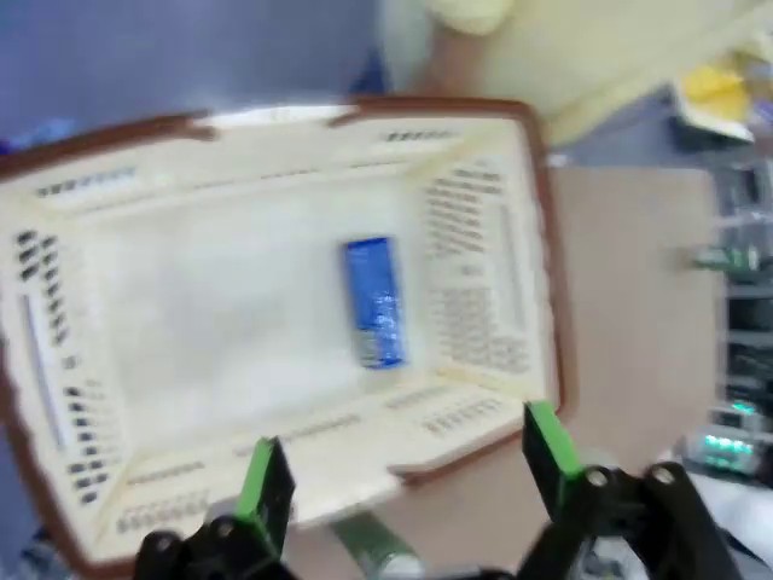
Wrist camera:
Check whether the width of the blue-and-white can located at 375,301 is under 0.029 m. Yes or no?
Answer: No.
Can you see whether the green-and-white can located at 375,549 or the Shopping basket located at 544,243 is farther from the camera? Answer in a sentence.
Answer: It's the green-and-white can.
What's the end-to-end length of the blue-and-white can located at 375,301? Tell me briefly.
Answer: Best guess, 0.140 m.
